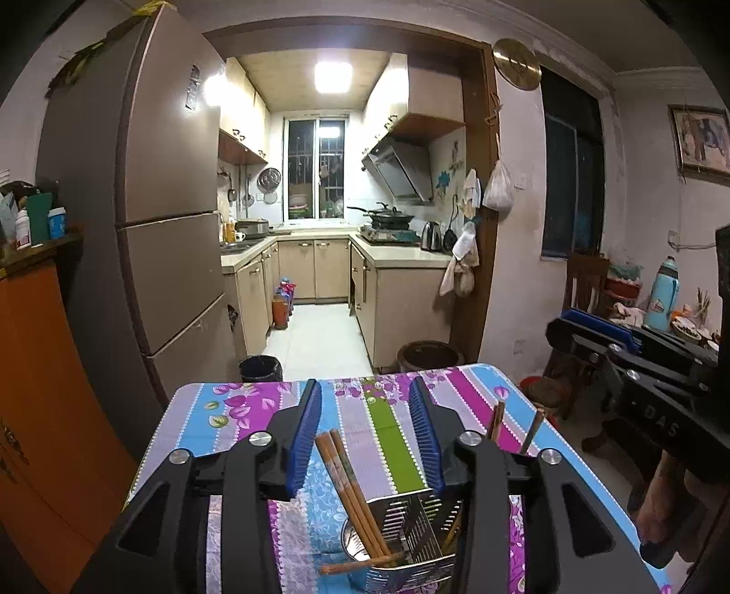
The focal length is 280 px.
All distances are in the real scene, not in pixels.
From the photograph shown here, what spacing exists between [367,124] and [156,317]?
2.66 metres

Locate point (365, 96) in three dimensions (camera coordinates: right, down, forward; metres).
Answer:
(0.015, -2.246, 2.320)

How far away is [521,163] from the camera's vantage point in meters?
1.18

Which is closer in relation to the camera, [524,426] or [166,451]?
[166,451]

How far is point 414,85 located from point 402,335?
5.083 ft

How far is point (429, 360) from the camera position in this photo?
66.70 inches

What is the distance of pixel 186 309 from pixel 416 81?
5.344ft

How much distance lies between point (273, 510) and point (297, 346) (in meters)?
2.02

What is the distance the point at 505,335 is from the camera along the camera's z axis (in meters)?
1.53

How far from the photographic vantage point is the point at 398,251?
1.84m

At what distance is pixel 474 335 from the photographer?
5.119ft

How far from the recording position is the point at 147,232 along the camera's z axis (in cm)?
55.1

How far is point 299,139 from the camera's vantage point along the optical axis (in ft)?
9.54

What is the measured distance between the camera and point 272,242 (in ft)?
8.33

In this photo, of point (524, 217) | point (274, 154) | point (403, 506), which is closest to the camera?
point (403, 506)

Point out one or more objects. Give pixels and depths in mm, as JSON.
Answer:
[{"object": "black bin", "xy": [259, 367], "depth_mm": 1559}, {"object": "brown fridge", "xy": [154, 228], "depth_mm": 580}, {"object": "table", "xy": [255, 406], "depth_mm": 508}, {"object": "perforated metal utensil holder", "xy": [406, 524], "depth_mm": 240}]

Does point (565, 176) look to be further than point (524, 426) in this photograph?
Yes

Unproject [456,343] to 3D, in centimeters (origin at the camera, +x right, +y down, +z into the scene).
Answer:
(60.2, 21.0, 175.5)
